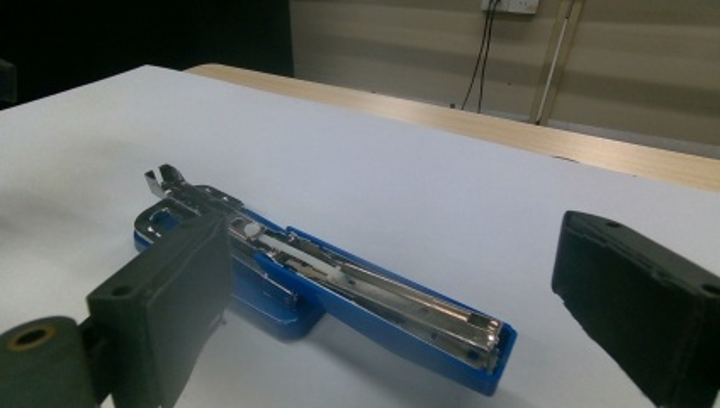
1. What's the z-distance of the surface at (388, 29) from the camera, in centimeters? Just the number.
138.7
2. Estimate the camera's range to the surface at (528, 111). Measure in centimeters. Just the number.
133.6
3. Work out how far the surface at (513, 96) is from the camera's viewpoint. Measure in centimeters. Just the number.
132.9
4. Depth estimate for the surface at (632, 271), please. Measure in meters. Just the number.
0.070
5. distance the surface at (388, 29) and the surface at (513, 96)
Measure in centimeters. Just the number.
52.6
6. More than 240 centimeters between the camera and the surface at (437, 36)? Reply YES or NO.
NO
